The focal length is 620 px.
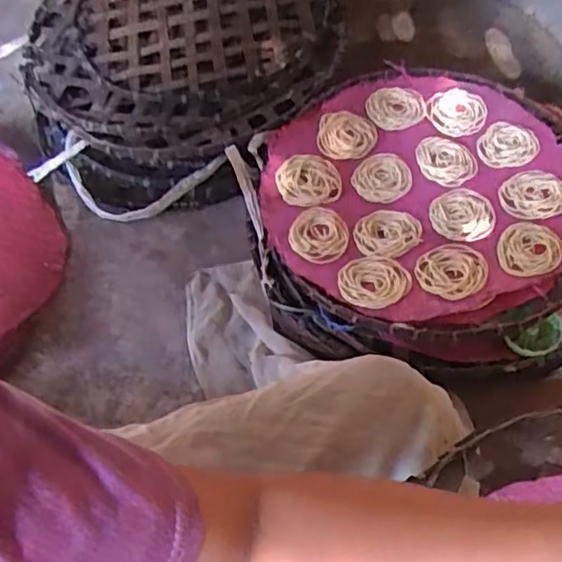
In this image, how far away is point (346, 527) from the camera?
28.9cm

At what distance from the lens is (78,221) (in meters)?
0.835

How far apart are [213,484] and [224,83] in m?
0.615

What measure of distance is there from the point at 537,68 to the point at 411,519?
92.7cm

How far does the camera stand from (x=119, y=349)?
74.8cm

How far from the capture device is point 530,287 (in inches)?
24.53

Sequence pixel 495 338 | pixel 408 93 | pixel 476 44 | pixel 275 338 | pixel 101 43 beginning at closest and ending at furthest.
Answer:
pixel 495 338, pixel 275 338, pixel 408 93, pixel 101 43, pixel 476 44

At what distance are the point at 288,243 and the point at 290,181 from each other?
80 mm

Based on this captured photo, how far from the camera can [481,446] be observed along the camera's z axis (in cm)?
40.7

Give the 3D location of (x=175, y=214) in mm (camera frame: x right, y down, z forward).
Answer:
(-135, -84, 836)

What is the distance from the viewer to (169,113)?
0.825 meters

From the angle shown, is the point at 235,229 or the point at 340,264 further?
the point at 235,229

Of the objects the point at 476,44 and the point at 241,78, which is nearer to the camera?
the point at 241,78

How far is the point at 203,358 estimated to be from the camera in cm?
73.1

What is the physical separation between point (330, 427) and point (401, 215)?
0.307 meters

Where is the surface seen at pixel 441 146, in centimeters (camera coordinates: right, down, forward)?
(19.0, -15.7, 73.2)

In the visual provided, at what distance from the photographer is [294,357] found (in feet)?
2.207

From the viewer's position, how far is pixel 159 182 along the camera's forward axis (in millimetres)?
837

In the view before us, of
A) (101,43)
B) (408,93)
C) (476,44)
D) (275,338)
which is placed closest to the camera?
(275,338)

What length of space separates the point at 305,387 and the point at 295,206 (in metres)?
0.271

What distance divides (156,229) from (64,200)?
5.14 inches

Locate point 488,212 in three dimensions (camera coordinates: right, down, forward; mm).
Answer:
(230, -76, 680)

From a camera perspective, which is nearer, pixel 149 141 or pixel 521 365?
pixel 521 365
